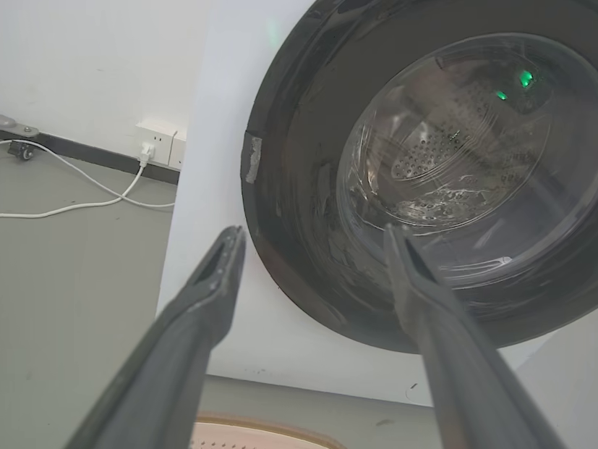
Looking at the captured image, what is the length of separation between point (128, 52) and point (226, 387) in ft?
2.681

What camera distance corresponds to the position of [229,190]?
392mm

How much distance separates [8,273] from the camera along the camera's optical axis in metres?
0.712

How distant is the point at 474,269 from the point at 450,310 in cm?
44.4

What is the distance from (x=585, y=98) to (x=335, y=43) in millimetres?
267

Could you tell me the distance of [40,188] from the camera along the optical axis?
0.946 meters

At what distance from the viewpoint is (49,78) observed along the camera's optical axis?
946mm

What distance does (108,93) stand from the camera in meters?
0.966

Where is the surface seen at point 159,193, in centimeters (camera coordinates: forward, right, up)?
(108.1, -41.5, 9.3)

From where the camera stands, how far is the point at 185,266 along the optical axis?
1.521 ft

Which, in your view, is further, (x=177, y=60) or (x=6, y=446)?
(x=177, y=60)

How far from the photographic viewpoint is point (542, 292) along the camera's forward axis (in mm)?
442

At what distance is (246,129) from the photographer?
0.323m

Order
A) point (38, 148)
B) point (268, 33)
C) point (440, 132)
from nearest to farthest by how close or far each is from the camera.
point (268, 33) < point (440, 132) < point (38, 148)

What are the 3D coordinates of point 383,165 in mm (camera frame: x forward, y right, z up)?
(409, 99, 69)

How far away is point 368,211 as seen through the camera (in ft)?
1.442

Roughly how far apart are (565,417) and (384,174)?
801 mm

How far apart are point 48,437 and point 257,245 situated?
1.393ft

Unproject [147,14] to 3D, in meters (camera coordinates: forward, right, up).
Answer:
(0.824, -0.353, 0.491)

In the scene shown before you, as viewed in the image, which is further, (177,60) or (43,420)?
(177,60)

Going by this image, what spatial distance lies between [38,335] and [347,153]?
620 millimetres

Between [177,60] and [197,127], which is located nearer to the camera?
[197,127]

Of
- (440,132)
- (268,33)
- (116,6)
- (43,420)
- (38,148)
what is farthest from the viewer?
(38,148)
